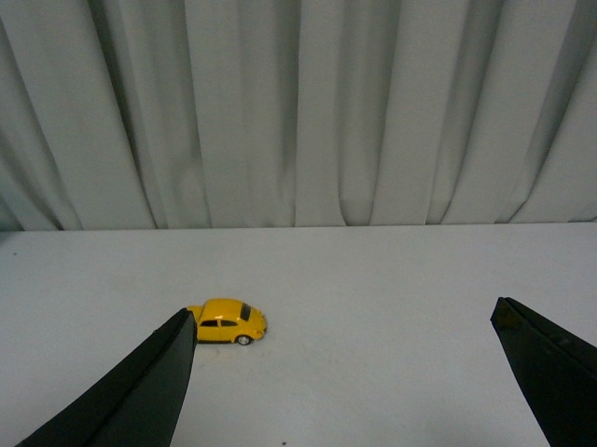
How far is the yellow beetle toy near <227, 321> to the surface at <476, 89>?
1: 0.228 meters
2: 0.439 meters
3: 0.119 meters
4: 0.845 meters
2
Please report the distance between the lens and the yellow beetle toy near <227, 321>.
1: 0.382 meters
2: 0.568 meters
1
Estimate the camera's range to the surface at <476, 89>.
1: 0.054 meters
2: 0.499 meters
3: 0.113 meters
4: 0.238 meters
2
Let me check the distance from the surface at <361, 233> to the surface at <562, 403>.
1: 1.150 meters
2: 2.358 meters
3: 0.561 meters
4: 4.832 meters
3
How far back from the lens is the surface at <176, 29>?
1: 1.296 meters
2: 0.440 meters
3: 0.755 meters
2
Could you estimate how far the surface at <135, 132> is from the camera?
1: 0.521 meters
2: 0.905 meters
1
